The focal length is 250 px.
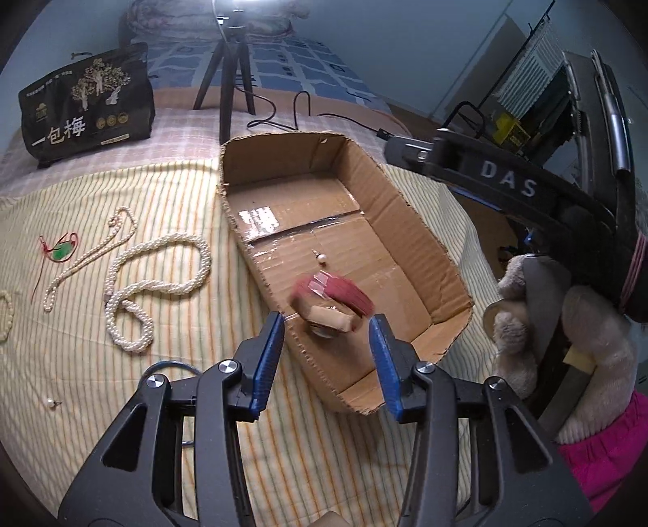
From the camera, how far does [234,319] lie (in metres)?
0.197

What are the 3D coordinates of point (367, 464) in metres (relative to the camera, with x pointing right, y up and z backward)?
(0.038, -0.186, -0.162)

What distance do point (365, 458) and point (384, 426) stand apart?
3.6 centimetres

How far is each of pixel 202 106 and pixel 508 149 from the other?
237.0 centimetres

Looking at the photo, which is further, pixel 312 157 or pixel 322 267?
pixel 312 157

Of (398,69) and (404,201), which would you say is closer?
(404,201)

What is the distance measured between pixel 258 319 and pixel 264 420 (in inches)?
3.42

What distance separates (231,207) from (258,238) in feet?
0.156

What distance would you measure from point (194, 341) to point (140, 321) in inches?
2.11

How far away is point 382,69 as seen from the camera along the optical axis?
4.574ft

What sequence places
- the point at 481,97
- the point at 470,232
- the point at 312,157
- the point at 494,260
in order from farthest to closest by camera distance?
the point at 481,97 → the point at 494,260 → the point at 470,232 → the point at 312,157

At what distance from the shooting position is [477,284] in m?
0.335

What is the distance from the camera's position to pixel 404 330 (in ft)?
0.791

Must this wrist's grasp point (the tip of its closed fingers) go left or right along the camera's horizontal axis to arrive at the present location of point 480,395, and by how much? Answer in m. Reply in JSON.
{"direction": "right", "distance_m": 0.054}

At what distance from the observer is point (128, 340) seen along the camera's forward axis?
152 millimetres

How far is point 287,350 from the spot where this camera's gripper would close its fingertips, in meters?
0.088

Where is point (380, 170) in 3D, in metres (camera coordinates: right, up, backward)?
(0.065, 0.099, -0.275)

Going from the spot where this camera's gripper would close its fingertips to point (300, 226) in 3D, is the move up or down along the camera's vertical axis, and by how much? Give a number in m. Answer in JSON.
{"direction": "up", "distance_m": 0.066}

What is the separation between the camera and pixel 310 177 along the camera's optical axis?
1.023 feet

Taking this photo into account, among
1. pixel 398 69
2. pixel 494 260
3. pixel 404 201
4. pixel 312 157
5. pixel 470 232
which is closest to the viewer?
pixel 404 201

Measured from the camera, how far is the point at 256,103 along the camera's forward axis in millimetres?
397

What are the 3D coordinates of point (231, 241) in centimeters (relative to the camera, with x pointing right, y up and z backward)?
(-9.1, 1.5, -23.5)

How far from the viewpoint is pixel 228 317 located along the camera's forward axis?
0.196 meters

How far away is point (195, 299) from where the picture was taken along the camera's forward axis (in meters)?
0.194

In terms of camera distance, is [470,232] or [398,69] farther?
[398,69]

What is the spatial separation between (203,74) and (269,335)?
25.97 inches

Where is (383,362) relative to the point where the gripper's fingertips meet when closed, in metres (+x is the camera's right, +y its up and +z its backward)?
(0.023, -0.006, 0.043)
